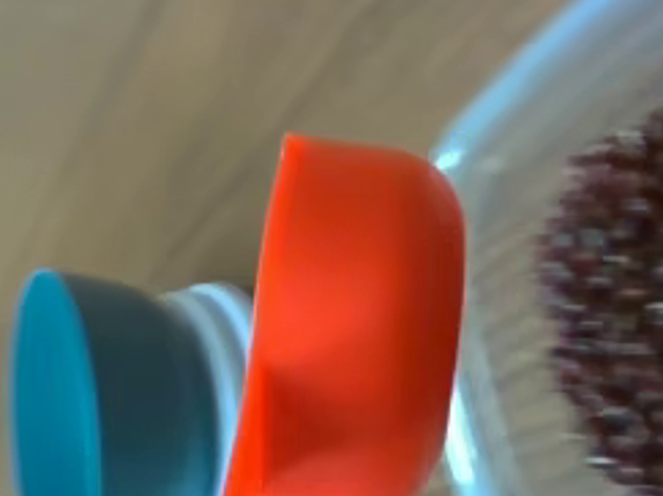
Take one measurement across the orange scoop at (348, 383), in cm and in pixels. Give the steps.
Real size ≈ 3.0 cm
Opposite edges: (247, 368), (450, 400)
Size in the image = √((450 − 247)² + (400 − 368)²) = 206 px
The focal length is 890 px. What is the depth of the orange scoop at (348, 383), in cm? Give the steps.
Depth = focal length × real size / size in the image = 890 × 3.0 / 206 = 13.0 cm
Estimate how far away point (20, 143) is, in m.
0.734
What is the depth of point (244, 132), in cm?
46.6
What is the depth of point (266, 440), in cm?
12.4
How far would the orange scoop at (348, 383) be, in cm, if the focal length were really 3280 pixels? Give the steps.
Depth = focal length × real size / size in the image = 3280 × 3.0 / 206 = 47.8 cm
